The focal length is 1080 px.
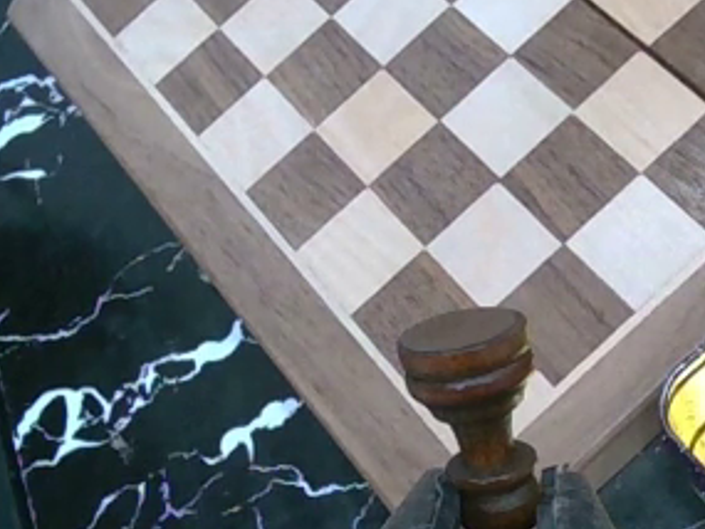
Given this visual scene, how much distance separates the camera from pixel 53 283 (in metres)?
0.410

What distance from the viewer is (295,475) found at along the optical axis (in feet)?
1.104

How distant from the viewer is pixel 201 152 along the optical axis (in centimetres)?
37.2

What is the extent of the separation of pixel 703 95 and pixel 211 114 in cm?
16.3

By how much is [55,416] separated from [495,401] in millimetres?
288

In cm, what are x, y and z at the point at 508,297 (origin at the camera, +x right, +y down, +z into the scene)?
(4.5, 1.0, 30.3)

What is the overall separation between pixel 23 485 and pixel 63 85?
14.1cm

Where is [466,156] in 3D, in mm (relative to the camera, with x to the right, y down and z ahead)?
(35, -32, 328)

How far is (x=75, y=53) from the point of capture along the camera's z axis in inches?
16.38

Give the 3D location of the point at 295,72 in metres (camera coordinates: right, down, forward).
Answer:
(-0.016, -0.062, 0.369)

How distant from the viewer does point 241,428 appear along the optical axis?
1.153ft

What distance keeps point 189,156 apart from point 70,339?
0.079 metres

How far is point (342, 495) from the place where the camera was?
32.7 cm

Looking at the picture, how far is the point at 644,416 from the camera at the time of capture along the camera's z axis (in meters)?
0.276

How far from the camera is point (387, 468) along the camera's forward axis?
29.8cm

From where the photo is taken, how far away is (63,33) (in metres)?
0.423

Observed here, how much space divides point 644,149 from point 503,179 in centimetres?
4.3
